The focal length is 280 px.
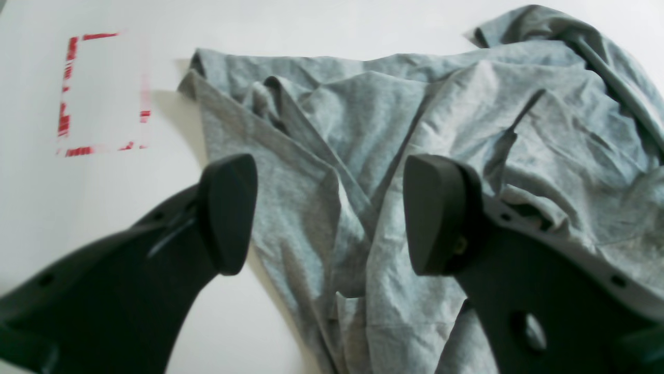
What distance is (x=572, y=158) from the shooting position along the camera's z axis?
0.979ft

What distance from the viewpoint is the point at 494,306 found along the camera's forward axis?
74 millimetres

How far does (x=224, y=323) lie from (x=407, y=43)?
37.3 cm

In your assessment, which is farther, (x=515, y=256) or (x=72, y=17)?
(x=72, y=17)

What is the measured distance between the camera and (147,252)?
0.06 m

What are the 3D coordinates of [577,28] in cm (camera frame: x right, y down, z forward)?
(31.4, -21.1, 36.2)

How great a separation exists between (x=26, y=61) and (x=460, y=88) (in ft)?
1.55

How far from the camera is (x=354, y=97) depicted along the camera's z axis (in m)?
0.31

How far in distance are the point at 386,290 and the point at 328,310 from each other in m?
0.06

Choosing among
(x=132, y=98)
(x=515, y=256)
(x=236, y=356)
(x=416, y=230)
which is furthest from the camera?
(x=132, y=98)

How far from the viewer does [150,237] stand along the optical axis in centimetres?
6.5

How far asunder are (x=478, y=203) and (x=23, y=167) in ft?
1.25

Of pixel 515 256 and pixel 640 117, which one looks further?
pixel 640 117

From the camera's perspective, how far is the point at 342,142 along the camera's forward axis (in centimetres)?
29.5

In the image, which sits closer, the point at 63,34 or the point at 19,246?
the point at 19,246

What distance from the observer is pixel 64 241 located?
24.1cm

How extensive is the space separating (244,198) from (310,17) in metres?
0.34

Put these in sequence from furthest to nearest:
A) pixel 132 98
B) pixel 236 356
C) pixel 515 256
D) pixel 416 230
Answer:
pixel 132 98 → pixel 236 356 → pixel 416 230 → pixel 515 256

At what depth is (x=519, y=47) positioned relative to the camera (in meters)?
0.35

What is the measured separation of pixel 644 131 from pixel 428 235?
0.42 m

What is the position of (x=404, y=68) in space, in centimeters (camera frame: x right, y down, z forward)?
(8.1, -14.7, 34.2)

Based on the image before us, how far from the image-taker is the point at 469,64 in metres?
0.34

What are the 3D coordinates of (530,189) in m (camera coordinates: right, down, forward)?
(0.193, 0.000, 0.281)
